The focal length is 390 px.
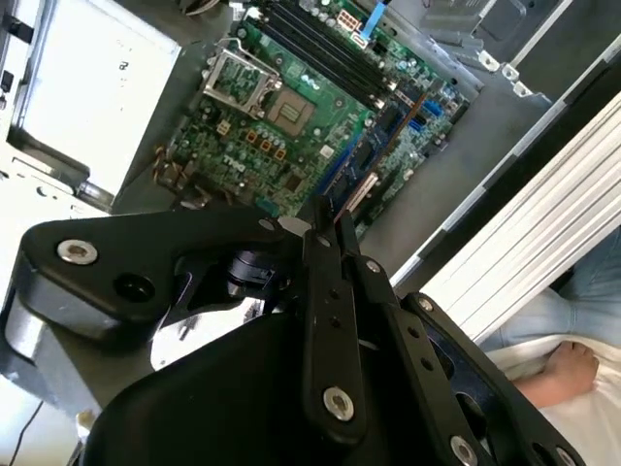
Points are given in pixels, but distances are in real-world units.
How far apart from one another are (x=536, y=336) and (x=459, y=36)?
0.838m

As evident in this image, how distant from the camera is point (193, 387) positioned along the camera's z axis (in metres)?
0.063

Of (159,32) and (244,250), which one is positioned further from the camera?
(159,32)

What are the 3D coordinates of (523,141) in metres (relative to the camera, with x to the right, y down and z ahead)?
(0.158, -0.067, 0.281)

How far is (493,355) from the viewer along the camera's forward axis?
0.916 meters

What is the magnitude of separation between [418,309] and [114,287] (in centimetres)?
8.0

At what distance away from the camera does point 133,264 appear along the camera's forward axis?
7.4 centimetres

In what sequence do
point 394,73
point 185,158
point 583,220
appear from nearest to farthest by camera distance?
point 394,73 < point 185,158 < point 583,220

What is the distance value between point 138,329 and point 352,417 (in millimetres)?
40

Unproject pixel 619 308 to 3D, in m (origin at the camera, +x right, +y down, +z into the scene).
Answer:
(0.708, 0.173, 0.867)

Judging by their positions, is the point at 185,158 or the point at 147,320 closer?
the point at 147,320

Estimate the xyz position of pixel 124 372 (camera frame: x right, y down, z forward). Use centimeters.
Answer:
(-3.2, 2.5, 6.7)

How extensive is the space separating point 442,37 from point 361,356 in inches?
12.95

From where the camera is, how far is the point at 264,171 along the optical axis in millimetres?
446

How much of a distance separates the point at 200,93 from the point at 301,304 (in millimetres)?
372

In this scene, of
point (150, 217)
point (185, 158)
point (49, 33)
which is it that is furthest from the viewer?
point (185, 158)

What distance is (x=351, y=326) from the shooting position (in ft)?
0.275

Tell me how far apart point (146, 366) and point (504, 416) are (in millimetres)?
77

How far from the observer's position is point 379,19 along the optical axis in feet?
1.243

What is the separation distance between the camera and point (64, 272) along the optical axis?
0.065 metres

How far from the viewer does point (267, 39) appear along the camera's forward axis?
37.7 cm

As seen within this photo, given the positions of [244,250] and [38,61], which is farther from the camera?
[38,61]

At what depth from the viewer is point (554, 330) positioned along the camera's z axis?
896 mm
